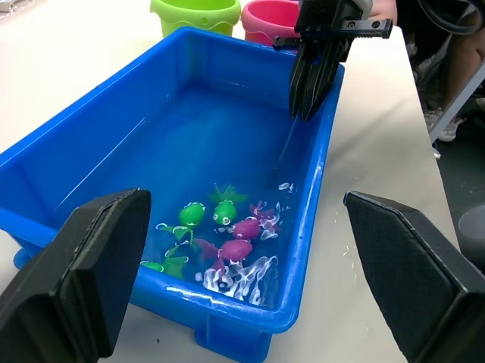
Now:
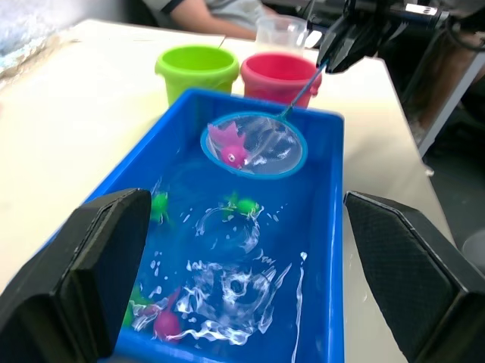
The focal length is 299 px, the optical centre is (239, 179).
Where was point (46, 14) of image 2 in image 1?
out of view
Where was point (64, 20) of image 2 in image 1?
out of view
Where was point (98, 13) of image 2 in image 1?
out of view
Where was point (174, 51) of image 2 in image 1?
out of view
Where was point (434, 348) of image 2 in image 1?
on the gripper
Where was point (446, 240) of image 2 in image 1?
on the gripper
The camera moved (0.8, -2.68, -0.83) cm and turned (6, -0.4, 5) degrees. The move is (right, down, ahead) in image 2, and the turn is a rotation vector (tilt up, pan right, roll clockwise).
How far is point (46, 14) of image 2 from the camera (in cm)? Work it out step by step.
Same point in image 1: out of view, so can't triangulate
Depth ≈ 64.4 cm
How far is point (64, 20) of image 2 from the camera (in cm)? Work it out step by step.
Same point in image 1: out of view, so can't triangulate
Depth ≈ 69.3 cm
